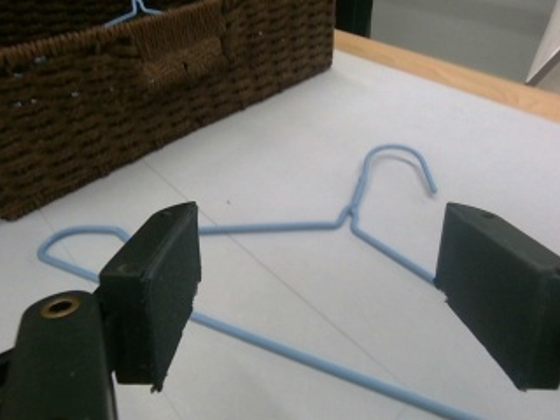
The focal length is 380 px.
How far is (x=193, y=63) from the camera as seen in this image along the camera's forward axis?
0.331 metres

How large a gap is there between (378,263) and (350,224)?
3.8cm

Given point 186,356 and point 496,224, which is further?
point 186,356

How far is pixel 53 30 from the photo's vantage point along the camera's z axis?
1.522 ft

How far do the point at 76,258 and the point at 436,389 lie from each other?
24.3 cm

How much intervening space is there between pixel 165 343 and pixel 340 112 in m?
0.340

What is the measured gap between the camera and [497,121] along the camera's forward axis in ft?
1.165

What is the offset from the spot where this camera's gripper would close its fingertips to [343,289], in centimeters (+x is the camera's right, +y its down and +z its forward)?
(3.0, 4.3, 12.5)

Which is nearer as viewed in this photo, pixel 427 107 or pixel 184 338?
pixel 184 338

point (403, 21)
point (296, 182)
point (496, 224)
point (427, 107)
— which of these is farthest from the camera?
point (403, 21)

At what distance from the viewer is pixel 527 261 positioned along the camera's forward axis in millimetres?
73

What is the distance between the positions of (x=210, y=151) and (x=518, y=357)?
30.7 cm

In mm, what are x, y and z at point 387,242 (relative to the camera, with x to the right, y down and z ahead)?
(74, 22, 262)

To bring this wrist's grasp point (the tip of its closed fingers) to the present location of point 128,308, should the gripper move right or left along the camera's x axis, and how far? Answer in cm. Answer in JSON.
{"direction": "left", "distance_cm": 3.8}

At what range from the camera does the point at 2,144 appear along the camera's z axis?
26.8cm

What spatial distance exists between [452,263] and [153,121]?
302 millimetres

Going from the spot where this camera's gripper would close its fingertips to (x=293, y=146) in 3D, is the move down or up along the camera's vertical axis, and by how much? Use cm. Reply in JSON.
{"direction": "up", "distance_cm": 6.5}

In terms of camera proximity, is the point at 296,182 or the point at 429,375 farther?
the point at 296,182

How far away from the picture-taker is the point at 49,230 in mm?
290

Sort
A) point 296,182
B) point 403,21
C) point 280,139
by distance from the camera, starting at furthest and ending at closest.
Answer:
point 403,21, point 280,139, point 296,182

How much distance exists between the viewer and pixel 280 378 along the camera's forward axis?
7.93 inches

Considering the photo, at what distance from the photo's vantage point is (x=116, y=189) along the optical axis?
31.8 centimetres

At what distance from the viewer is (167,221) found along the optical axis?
9.1 centimetres

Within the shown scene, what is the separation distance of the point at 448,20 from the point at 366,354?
69.16 inches

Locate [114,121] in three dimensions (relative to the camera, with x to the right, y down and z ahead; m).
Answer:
(-0.137, -0.073, 0.316)

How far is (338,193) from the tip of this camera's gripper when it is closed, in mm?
191

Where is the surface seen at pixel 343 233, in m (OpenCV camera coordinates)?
(0.045, 0.017, 0.270)
